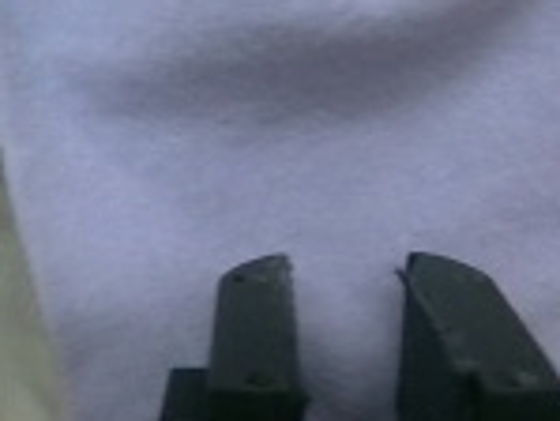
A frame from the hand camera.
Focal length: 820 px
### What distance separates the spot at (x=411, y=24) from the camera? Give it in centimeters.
9.2

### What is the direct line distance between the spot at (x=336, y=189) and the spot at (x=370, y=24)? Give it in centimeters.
1.9

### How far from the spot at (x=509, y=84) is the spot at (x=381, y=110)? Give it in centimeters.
1.5

